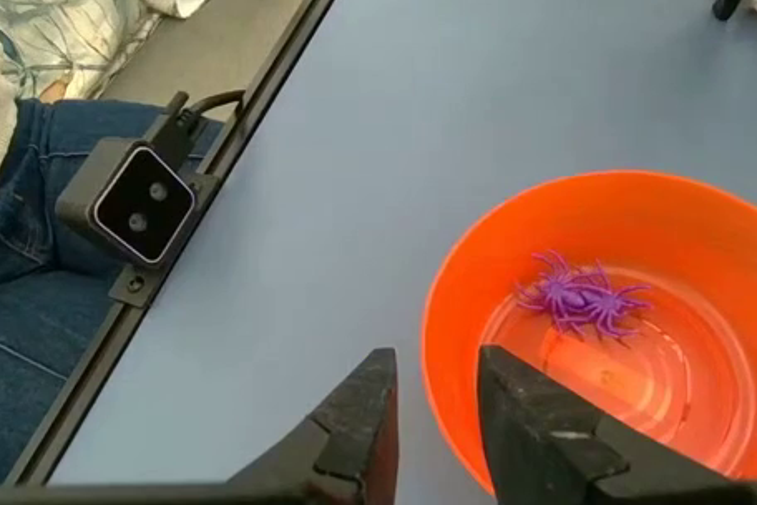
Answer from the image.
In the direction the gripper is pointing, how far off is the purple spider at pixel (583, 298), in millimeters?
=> The purple spider at pixel (583, 298): 91 mm.
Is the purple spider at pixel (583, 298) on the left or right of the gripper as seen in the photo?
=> Right!
